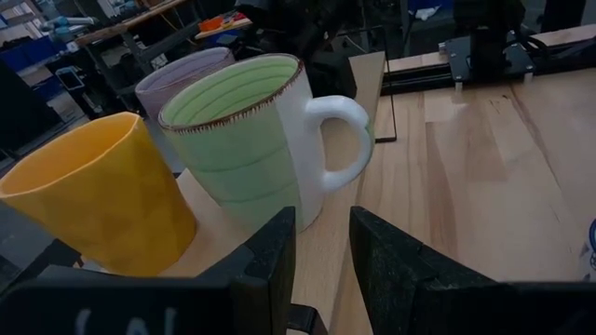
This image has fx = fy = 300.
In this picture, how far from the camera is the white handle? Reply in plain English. Its depth is about 0.159m.
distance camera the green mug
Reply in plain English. 0.140m, roughly.
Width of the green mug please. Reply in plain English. It measures about 0.105m.
